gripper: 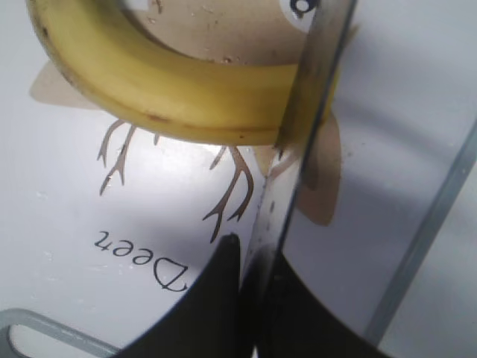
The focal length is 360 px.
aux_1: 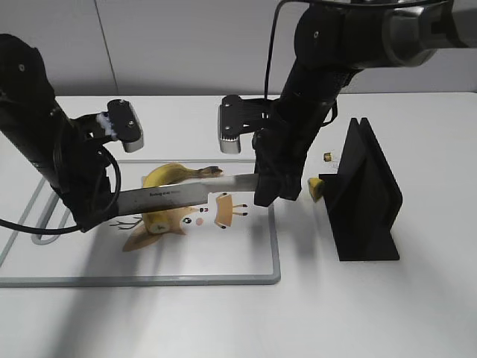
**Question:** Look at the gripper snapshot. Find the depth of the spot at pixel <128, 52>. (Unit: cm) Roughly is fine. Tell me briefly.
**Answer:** Looking through the camera, the spot at pixel <128, 52> is about 13 centimetres away.

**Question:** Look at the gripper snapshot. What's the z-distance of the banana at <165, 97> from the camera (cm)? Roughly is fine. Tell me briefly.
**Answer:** The banana at <165, 97> is at a depth of 13 centimetres.

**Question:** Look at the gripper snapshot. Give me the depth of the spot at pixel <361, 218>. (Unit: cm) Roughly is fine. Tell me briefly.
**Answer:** The spot at pixel <361, 218> sits 16 centimetres from the camera.

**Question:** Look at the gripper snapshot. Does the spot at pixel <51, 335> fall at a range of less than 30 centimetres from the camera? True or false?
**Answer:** True

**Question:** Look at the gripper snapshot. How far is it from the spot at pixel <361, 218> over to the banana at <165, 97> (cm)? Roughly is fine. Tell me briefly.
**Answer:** The distance separating the spot at pixel <361, 218> and the banana at <165, 97> is roughly 10 centimetres.

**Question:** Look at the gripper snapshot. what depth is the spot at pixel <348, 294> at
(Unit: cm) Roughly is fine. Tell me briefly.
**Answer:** The camera sees the spot at pixel <348, 294> at a depth of 17 centimetres.

